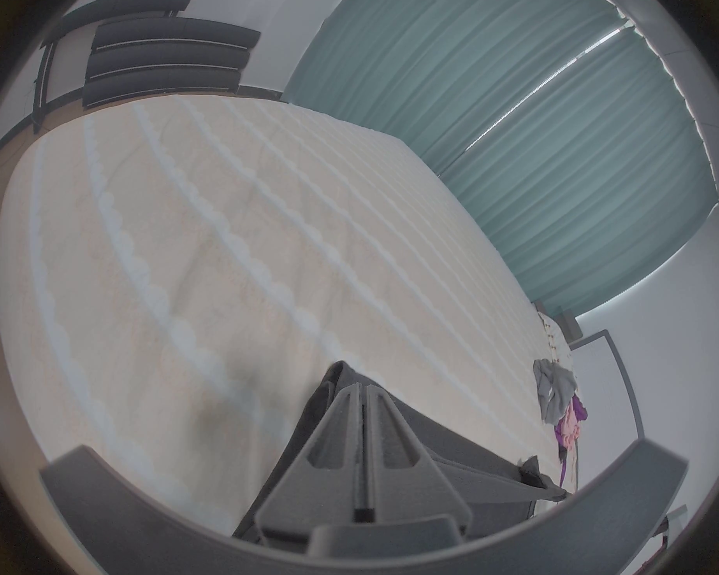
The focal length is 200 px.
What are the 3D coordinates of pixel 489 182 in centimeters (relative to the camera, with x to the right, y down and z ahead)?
(90.1, -73.5, 115.7)

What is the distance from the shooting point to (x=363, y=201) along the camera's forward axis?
32.2 cm

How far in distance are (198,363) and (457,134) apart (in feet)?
5.479

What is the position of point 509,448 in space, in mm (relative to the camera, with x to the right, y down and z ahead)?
(271, 293, 247)

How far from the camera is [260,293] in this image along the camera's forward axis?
0.498ft

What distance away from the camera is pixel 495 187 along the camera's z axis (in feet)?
3.774

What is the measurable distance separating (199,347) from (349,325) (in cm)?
12.5

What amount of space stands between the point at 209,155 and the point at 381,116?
5.336 feet

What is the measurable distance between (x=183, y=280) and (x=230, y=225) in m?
0.067

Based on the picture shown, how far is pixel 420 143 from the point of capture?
4.099 ft

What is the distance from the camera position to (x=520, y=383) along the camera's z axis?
0.387 metres

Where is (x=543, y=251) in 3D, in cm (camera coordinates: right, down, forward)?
(140.3, -27.4, 118.5)

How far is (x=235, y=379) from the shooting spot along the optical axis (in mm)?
113

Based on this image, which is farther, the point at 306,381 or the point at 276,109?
the point at 276,109

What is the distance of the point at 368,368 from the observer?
178 millimetres

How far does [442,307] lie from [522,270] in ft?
5.183

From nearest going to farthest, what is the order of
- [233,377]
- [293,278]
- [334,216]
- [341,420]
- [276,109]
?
[341,420] → [233,377] → [293,278] → [334,216] → [276,109]

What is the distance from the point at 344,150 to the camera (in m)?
0.401

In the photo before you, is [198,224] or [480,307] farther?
[480,307]

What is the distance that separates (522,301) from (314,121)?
1.164 metres

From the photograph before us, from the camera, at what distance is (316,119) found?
0.429 metres

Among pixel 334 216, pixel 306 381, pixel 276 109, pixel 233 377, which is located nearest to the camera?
pixel 233 377

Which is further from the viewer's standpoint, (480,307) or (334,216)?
(480,307)
